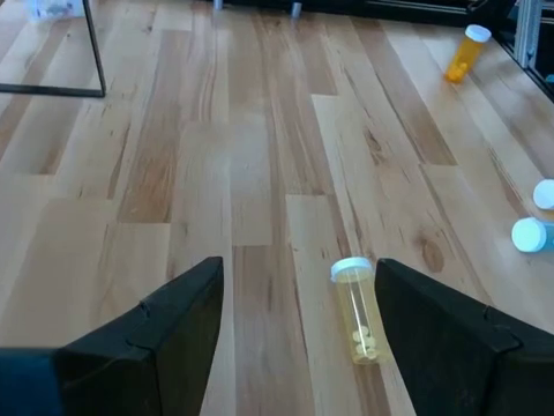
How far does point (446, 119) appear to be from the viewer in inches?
15.97

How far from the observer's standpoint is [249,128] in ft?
1.147

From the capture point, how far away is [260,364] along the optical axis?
21.7 centimetres

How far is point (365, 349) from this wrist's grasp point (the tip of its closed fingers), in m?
0.144

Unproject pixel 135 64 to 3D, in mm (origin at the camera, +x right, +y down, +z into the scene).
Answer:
(-149, -151, 390)

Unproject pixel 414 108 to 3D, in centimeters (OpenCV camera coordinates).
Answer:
(15.1, -11.0, 41.2)

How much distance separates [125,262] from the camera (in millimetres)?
245

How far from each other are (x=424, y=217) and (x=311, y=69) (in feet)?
0.728

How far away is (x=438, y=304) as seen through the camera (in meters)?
0.077

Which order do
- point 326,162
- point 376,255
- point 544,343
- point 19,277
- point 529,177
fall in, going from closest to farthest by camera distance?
1. point 544,343
2. point 19,277
3. point 376,255
4. point 326,162
5. point 529,177

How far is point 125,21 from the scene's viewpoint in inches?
17.38

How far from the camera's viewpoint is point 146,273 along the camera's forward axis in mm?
242

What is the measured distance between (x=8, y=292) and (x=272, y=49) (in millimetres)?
368

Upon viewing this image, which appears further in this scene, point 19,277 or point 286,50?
point 286,50

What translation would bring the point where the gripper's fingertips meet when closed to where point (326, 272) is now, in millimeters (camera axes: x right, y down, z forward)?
(26, 25, 154)

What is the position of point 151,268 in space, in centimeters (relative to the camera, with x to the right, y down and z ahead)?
(-8.3, 4.0, 24.5)

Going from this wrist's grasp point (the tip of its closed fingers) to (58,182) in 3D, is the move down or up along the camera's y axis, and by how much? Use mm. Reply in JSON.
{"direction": "up", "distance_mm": 40}

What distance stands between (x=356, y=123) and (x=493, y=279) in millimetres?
189

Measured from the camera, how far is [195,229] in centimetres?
27.0

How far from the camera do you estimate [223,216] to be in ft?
0.920

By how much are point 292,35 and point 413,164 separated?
245mm

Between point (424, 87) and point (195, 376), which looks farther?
point (424, 87)

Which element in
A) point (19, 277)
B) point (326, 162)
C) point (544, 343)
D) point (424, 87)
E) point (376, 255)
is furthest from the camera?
point (424, 87)

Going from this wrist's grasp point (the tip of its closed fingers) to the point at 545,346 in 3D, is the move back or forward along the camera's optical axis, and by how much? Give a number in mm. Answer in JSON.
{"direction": "back", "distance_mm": 49}

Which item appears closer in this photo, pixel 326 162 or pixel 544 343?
pixel 544 343

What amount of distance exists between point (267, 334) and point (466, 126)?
1.047 ft

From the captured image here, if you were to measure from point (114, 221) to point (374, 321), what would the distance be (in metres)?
0.192
